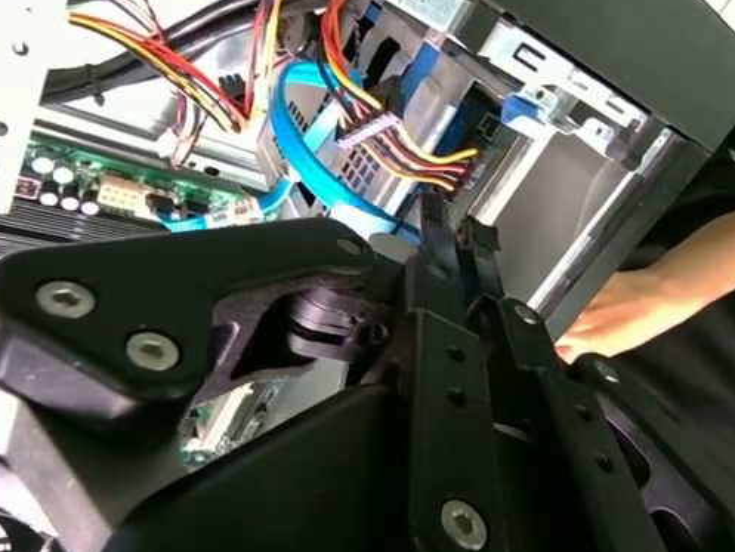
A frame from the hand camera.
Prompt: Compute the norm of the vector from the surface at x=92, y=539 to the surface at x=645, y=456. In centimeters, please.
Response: 8.8

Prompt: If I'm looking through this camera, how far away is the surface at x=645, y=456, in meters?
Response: 0.102

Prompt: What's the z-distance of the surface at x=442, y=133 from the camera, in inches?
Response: 8.1

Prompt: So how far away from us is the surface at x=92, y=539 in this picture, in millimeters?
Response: 64

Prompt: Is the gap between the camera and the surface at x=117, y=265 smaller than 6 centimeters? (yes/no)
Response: no

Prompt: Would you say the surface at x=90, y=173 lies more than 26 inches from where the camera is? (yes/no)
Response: no

